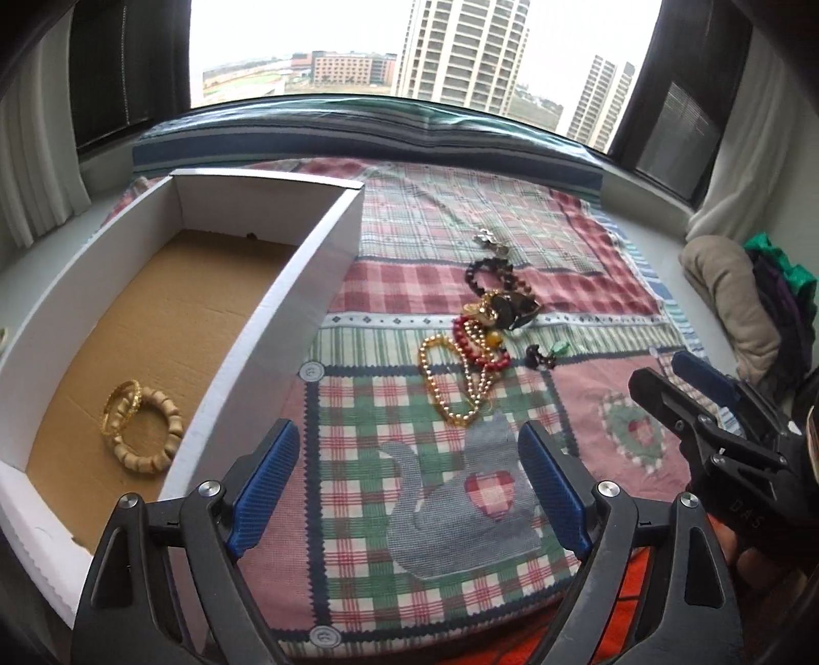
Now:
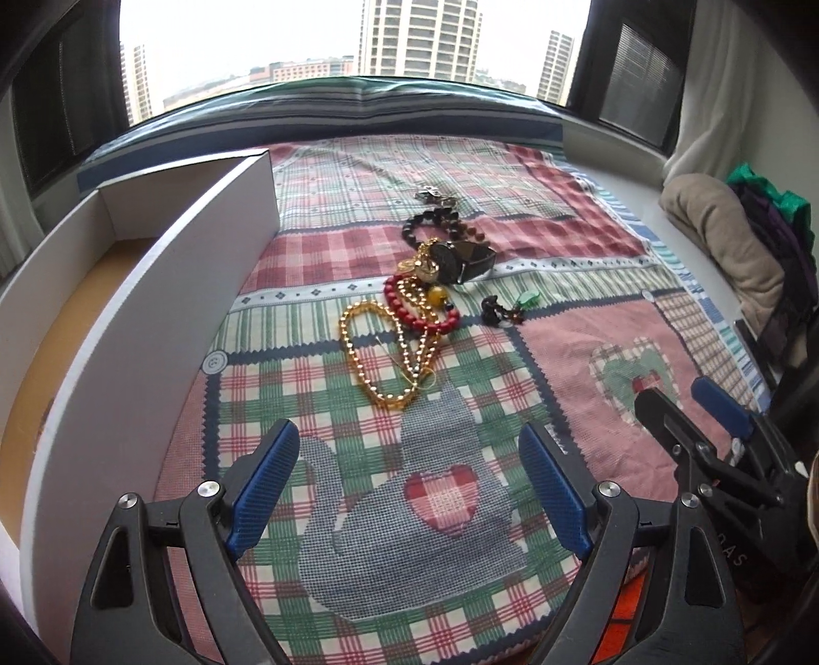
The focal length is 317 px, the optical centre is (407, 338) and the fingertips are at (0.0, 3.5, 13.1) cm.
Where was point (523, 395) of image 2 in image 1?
[549, 424]
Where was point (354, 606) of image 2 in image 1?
[426, 568]
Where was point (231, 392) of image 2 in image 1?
[329, 399]
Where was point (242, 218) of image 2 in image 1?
[337, 248]
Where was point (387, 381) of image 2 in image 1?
[455, 403]
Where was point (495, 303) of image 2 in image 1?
[536, 351]
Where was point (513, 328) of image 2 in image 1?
[547, 372]
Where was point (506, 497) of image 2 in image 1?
[532, 496]
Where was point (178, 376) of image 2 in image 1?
[274, 380]
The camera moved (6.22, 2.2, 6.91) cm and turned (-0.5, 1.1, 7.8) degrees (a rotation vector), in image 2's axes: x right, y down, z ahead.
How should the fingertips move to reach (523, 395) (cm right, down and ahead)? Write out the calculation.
Same point in image 1: (549, 424)
Lens distortion: too large to triangulate
Depth ≈ 22.3 cm
Right of the camera ≈ 8.7 cm
Down from the camera ≈ 4.2 cm
Offset = (right, down, depth) - fingertips = (8.7, 4.2, 22.3) - (0.0, 3.5, 13.1) = (8.7, 0.7, 9.2) cm
Between the fingers? no
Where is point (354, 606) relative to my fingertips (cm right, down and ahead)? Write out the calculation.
Same point in image 1: (426, 568)
Lens distortion: too large to triangulate
Depth ≈ 12.5 cm
Right of the camera ≈ -2.9 cm
Down from the camera ≈ 14.7 cm
Offset = (right, down, depth) - fingertips = (-2.9, 14.7, 12.5) - (0.0, 3.5, 13.1) = (-2.9, 11.2, -0.6) cm
Between the fingers? no
